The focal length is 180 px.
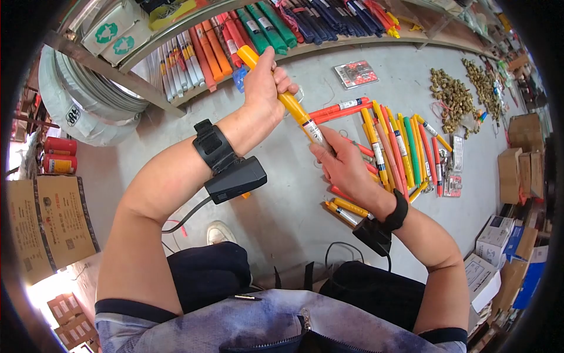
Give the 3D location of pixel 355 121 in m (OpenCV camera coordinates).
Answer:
(0.227, -0.180, 0.524)

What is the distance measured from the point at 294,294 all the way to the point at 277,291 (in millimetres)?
30

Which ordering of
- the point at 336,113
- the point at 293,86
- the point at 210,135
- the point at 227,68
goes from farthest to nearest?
1. the point at 336,113
2. the point at 227,68
3. the point at 293,86
4. the point at 210,135

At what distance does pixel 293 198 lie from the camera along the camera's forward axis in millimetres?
522

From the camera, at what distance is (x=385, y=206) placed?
218 millimetres

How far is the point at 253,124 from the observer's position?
206 millimetres

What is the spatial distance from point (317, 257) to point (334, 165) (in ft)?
1.276

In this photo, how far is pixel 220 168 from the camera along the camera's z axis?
20.0cm

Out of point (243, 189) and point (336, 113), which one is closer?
point (243, 189)

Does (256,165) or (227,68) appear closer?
(256,165)

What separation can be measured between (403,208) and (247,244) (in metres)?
0.447

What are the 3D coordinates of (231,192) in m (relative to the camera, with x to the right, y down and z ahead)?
(-0.060, 0.016, 0.198)

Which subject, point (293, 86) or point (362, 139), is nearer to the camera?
point (293, 86)

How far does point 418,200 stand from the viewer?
0.527m

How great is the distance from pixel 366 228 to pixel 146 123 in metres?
0.755

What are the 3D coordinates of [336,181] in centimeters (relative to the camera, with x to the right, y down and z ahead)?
(7.1, 0.5, 24.1)

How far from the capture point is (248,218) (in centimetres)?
51.9

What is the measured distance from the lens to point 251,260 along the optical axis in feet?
1.709

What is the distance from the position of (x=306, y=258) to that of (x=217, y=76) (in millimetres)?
581

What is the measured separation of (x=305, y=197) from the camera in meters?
0.521

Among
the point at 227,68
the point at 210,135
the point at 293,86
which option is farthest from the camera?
the point at 227,68

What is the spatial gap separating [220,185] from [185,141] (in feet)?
0.232

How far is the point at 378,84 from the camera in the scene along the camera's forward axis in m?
0.533
